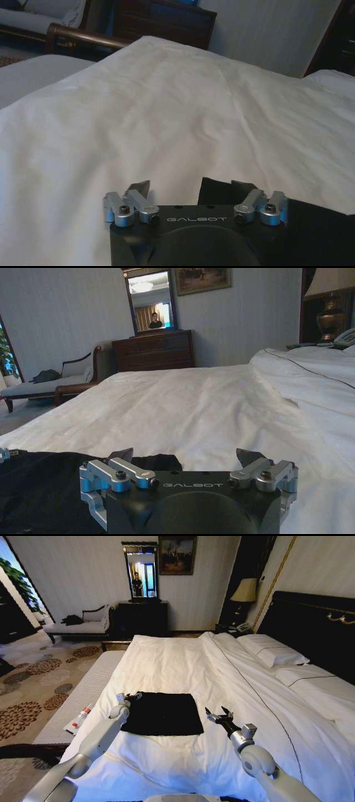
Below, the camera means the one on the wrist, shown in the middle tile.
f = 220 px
Is the point at (29, 378) farther from the camera than the dark shirt seen at (39, 490)?
A: No B: Yes
B
does the camera sit more than 2 metres from the point at (165, 326)
A: Yes B: No
A
Taking depth into account, what's the distance between the dark shirt seen at (39, 490) and the point at (26, 359)?
A: 8.68 metres B: 4.39 metres
B
depth check: the point at (339, 288) vs the point at (339, 434), which is farther
A: the point at (339, 288) B: the point at (339, 434)
A
How far is the point at (231, 303) from me, looking through this camera?
A: 6.23 metres B: 1.65 metres C: 3.20 metres
C
I want to know how far the point at (26, 359) is from the camera.
A: 2.51 metres B: 3.95 metres C: 1.01 metres D: 1.59 metres
B
How far is it from the point at (316, 313) over to the point at (165, 326)?
A: 0.25 metres B: 0.50 metres C: 2.13 metres D: 1.04 metres
C
The point at (316, 313) is how far from the camera?
A: 2.90 metres B: 1.62 metres C: 0.90 metres
A
